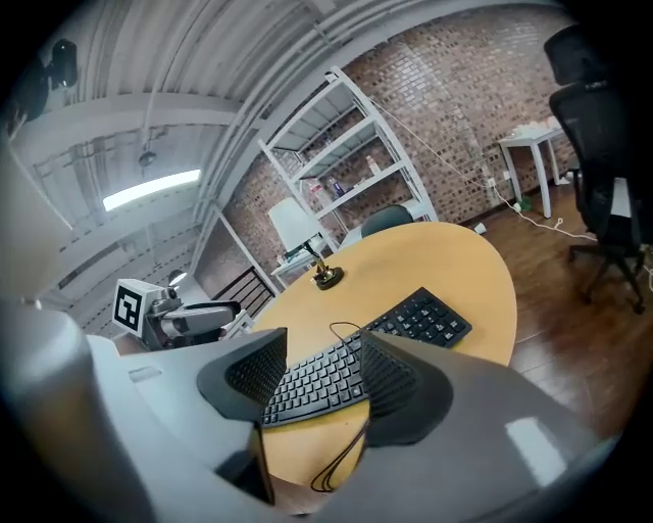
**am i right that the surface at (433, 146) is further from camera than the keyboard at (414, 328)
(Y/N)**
Y

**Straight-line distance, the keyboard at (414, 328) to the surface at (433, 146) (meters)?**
1.98

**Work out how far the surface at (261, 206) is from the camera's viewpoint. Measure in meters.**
2.56

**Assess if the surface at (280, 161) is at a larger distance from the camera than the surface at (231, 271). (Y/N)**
N

